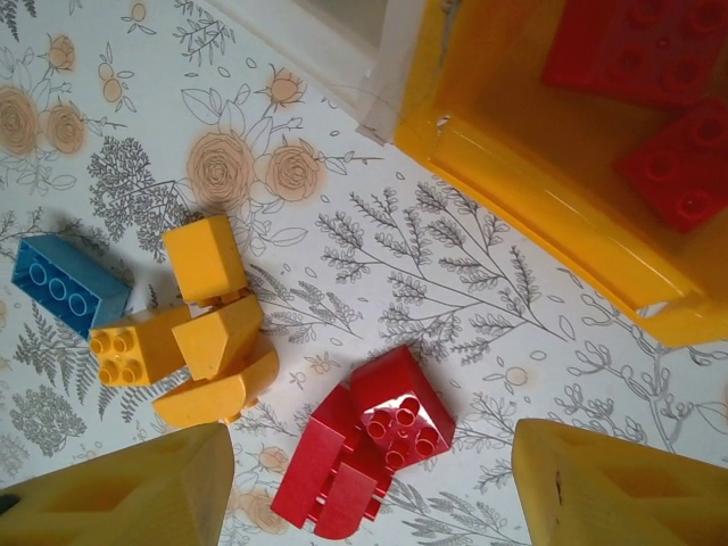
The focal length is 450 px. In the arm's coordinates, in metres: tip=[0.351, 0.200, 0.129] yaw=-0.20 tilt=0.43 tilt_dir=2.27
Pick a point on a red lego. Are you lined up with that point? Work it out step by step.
Red lego: at (643, 51)
Where the gripper would land: (455, 308)
Offset right in the image ≈ 0.061 m
Offset up in the image ≈ 0.095 m
Image right, in the arm's axes = (cos(yaw), sin(yaw)) = (cos(-0.20), sin(-0.20)) = (0.980, -0.199)
Image up, in the arm's axes = (-sin(yaw), cos(yaw)) = (0.199, 0.980)
Move = offset right × image right + offset up × image up = 0.061 × (0.980, -0.199) + 0.095 × (0.199, 0.980) = (0.079, 0.081) m
Goal = tip + move = (0.351, 0.200) + (0.079, 0.081) = (0.430, 0.281) m
Length of the move = √(0.079² + 0.081²) = 0.113 m
Lined up (within 0.02 m)? 0.113 ≥ 0.02, so no
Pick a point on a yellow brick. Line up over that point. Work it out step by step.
Yellow brick: at (203, 253)
Where the gripper would land: (455, 308)
Offset right in the image ≈ -0.121 m
Offset up in the image ≈ 0.023 m
Image right, in the arm's axes = (cos(yaw), sin(yaw)) = (cos(-0.20), sin(-0.20)) = (0.980, -0.199)
Image up, in the arm's axes = (-sin(yaw), cos(yaw)) = (0.199, 0.980)
Move = offset right × image right + offset up × image up = -0.121 × (0.980, -0.199) + 0.023 × (0.199, 0.980) = (-0.114, 0.047) m
Goal = tip + move = (0.351, 0.200) + (-0.114, 0.047) = (0.237, 0.247) m
Length of the move = √((-0.114)² + 0.047²) = 0.123 m
Lined up already (within 0.02 m)? 0.123 ≥ 0.02, so no
